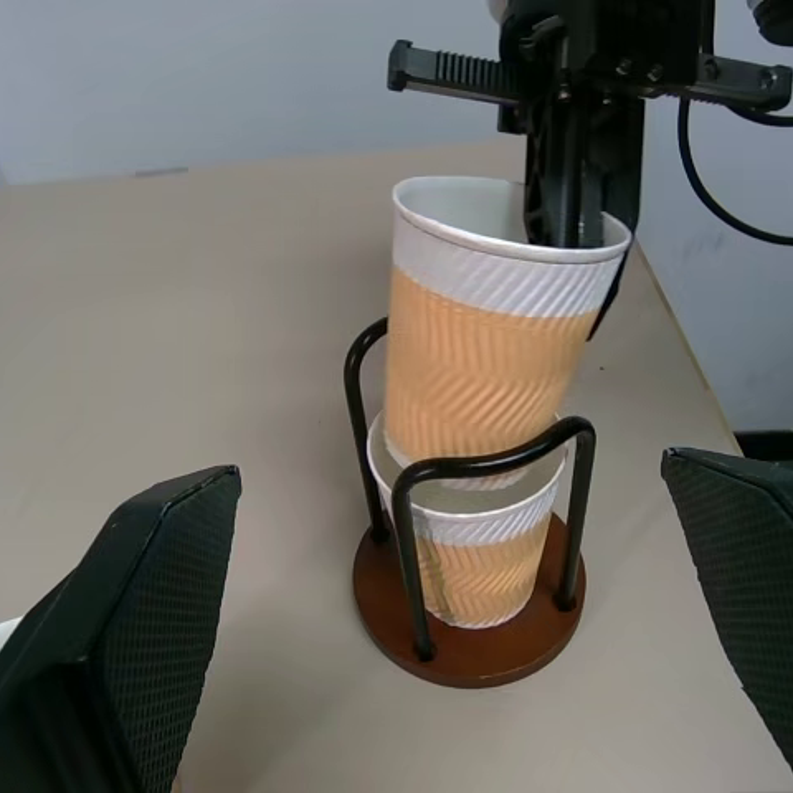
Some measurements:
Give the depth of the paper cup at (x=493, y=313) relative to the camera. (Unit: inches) The camera is 7.0 in from the paper cup at (x=493, y=313).
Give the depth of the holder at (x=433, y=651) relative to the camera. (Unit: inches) The camera is 10.2 in from the holder at (x=433, y=651).
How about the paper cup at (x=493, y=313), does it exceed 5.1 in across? No
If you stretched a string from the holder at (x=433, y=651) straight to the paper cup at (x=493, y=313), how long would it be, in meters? About 0.148 m.
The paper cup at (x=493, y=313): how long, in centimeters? It comes to about 9.1 cm.
